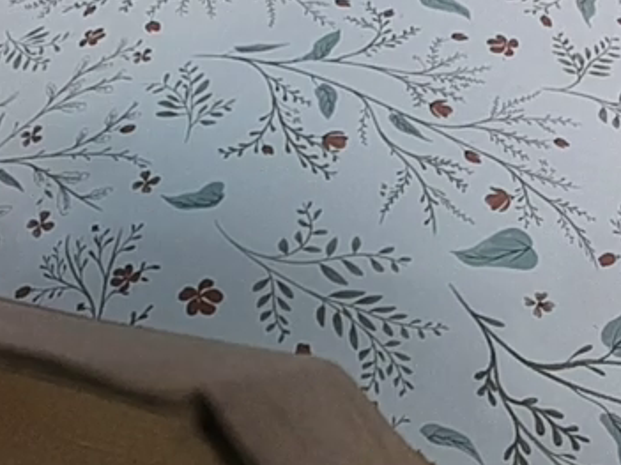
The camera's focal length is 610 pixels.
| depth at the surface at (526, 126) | 26.7 centimetres. |
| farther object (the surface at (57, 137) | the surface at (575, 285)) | The surface at (57, 137). |
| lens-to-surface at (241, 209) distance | 25.7 centimetres. |
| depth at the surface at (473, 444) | 19.5 centimetres. |
